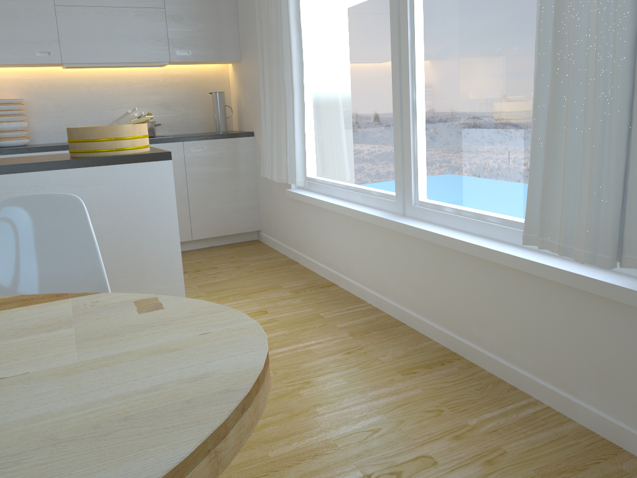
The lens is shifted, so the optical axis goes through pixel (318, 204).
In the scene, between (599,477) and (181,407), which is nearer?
(181,407)

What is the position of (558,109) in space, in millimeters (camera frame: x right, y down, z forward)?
(740, -291, 1699)

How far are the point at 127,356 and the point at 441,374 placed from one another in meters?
1.67

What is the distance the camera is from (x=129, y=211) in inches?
101

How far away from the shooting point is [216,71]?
5.03m

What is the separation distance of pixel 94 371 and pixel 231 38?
13.7 feet

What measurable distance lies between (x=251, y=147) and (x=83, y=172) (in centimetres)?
228

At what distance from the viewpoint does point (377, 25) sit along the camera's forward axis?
291 cm

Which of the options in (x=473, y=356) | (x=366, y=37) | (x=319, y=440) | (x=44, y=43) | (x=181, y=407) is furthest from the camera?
(x=44, y=43)

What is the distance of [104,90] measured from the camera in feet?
15.2

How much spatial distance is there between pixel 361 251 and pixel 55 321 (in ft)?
7.30

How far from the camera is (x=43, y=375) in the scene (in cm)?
86

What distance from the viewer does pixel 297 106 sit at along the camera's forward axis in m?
3.59

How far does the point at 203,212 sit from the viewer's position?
455 centimetres

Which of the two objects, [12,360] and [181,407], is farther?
[12,360]

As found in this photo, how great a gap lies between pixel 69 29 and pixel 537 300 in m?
3.79

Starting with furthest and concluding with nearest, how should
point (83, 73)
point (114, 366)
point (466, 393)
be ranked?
point (83, 73) > point (466, 393) > point (114, 366)

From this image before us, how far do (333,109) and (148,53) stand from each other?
5.96 ft

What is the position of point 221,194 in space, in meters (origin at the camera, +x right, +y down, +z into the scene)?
(-0.81, -0.08, 4.60)

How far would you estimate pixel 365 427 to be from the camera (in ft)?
6.35

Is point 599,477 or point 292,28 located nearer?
point 599,477

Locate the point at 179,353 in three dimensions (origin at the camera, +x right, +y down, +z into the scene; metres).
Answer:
(-0.23, 0.25, 0.91)

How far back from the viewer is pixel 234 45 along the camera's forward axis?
468 cm
